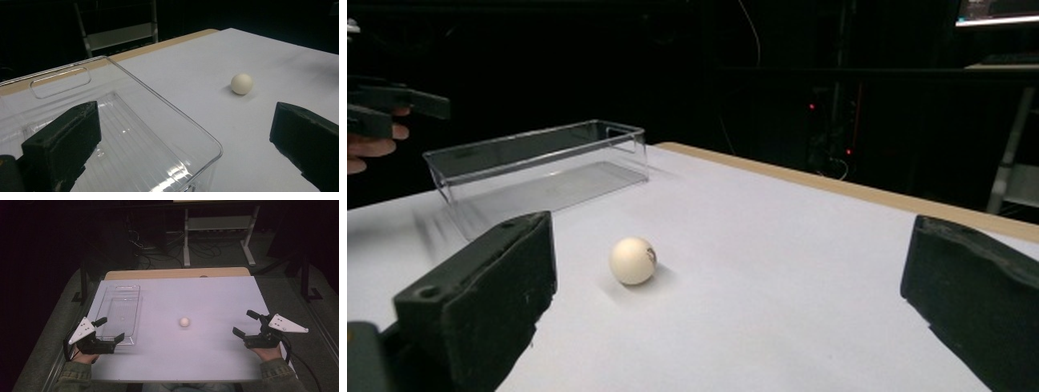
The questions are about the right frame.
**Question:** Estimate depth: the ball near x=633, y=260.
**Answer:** around 28.7 cm

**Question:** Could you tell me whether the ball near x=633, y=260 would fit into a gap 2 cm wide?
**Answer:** no

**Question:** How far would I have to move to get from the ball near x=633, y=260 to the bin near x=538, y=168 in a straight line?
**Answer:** around 20.9 cm

